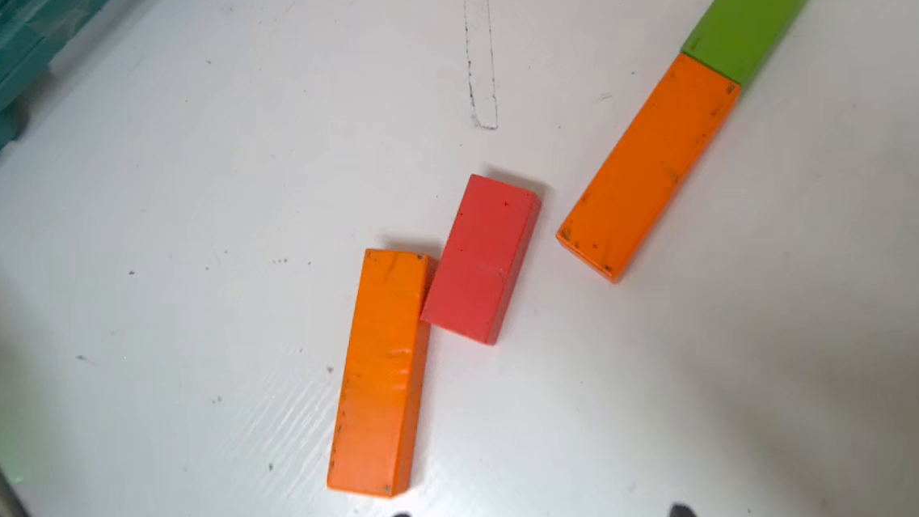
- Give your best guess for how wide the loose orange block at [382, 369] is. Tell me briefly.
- Close to 3 cm.
